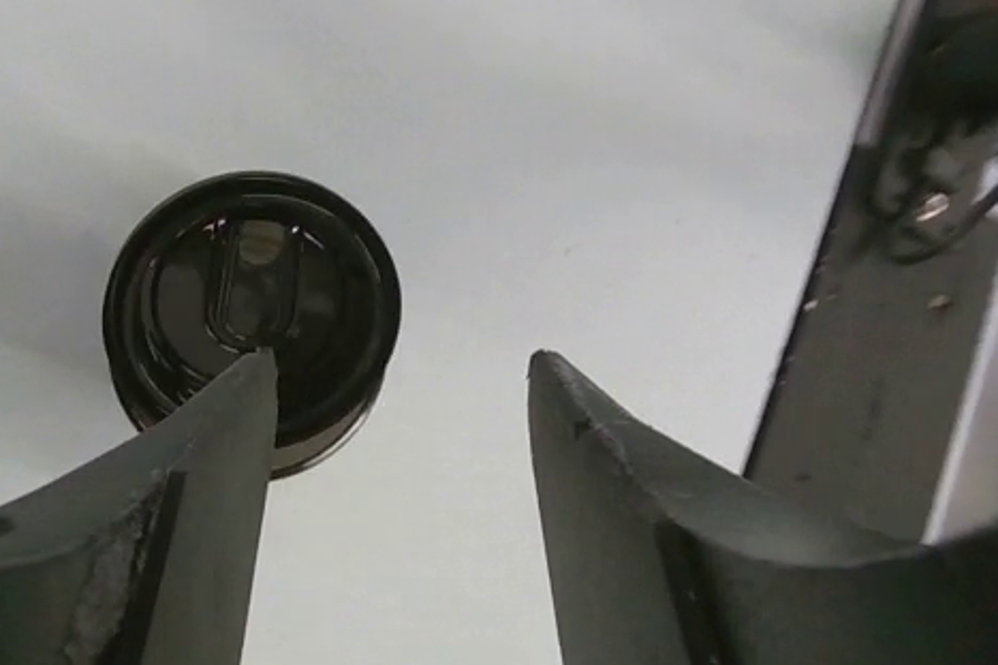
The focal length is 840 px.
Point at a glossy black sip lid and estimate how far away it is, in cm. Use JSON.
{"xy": [253, 259], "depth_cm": 26.3}
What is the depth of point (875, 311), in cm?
45.8
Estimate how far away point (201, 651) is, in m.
0.095
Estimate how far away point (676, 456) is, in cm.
9.7
